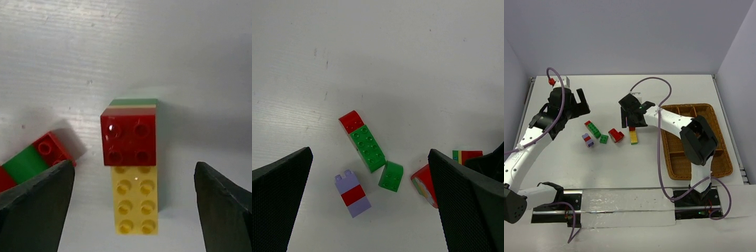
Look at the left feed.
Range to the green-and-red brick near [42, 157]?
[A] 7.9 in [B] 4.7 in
A
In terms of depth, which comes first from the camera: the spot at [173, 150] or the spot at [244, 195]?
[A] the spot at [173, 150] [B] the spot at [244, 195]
B
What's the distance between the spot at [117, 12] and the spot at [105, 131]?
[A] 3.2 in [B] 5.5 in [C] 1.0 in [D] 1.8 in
A
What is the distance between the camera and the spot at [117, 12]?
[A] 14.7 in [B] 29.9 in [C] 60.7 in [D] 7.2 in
D
